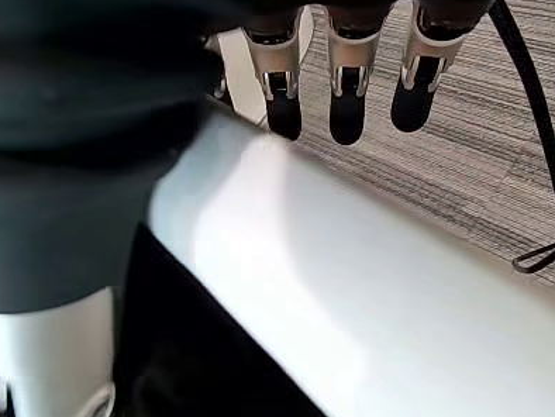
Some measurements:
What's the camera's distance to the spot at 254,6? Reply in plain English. Measured from the camera, the spot at 254,6 is 59 millimeters away.
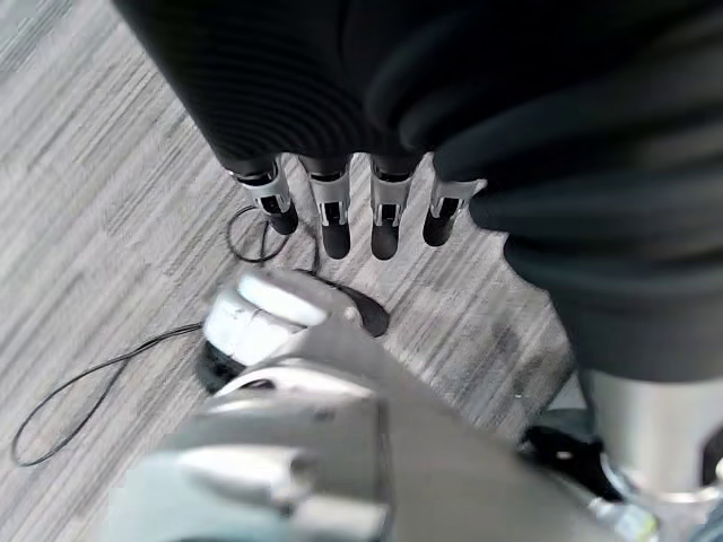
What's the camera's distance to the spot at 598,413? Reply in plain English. Measured from the camera, the spot at 598,413 is 100 millimeters away.
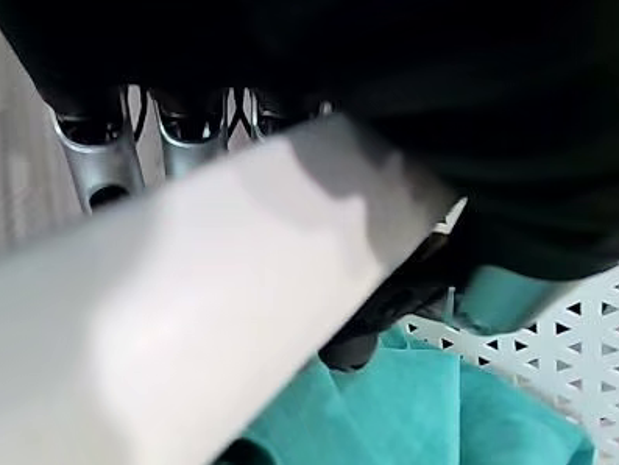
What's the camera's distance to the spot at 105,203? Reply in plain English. Measured from the camera, the spot at 105,203 is 108 millimeters away.
